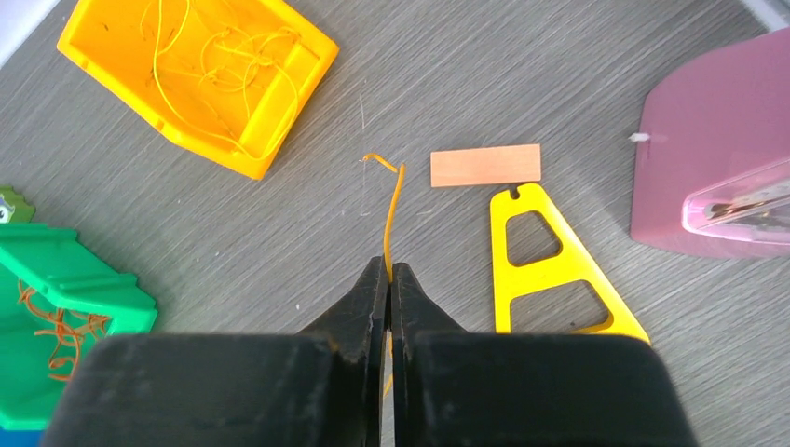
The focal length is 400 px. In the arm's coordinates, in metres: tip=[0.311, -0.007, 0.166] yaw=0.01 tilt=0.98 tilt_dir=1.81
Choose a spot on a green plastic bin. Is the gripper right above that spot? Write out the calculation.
Green plastic bin: pixel (45, 260)
Spot straight below the gripper: (459, 260)
Gap right in the picture ~ -0.333 m
Gap up in the picture ~ -0.003 m
Picture right, in the arm's axes = (cos(yaw), sin(yaw)) = (cos(0.01), sin(0.01)) = (1.000, 0.010)
Picture up, in the arm's axes = (-sin(yaw), cos(yaw)) = (-0.010, 1.000)
Move = gap right * picture right + gap up * picture up = -0.333 * (1.000, 0.010) + (-0.003) * (-0.010, 1.000) = (-0.333, -0.006) m
Target = tip + move = (0.311, -0.007) + (-0.333, -0.006) = (-0.022, -0.013) m
Length of the move = sqrt((-0.333)**2 + (-0.006)**2) = 0.333 m
Lined up (within 0.02 m)? 0.333 >= 0.02, so no
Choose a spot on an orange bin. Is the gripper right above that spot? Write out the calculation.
Orange bin: pixel (215, 64)
Spot straight below the gripper: (459, 260)
Gap right in the picture ~ -0.215 m
Gap up in the picture ~ 0.172 m
Picture right, in the arm's axes = (cos(yaw), sin(yaw)) = (cos(0.01), sin(0.01)) = (1.000, 0.010)
Picture up, in the arm's axes = (-sin(yaw), cos(yaw)) = (-0.010, 1.000)
Move = gap right * picture right + gap up * picture up = -0.215 * (1.000, 0.010) + 0.172 * (-0.010, 1.000) = (-0.217, 0.170) m
Target = tip + move = (0.311, -0.007) + (-0.217, 0.170) = (0.094, 0.163) m
Length of the move = sqrt((-0.217)**2 + 0.170**2) = 0.276 m
Lined up (within 0.02 m)? 0.276 >= 0.02, so no
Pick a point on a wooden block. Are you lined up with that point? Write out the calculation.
Wooden block: pixel (506, 163)
Spot straight below the gripper: (459, 260)
Gap right in the picture ~ 0.035 m
Gap up in the picture ~ 0.067 m
Picture right, in the arm's axes = (cos(yaw), sin(yaw)) = (cos(0.01), sin(0.01)) = (1.000, 0.010)
Picture up, in the arm's axes = (-sin(yaw), cos(yaw)) = (-0.010, 1.000)
Move = gap right * picture right + gap up * picture up = 0.035 * (1.000, 0.010) + 0.067 * (-0.010, 1.000) = (0.034, 0.067) m
Target = tip + move = (0.311, -0.007) + (0.034, 0.067) = (0.345, 0.060) m
Length of the move = sqrt(0.034**2 + 0.067**2) = 0.075 m
Lined up (within 0.02 m)? 0.075 >= 0.02, so no
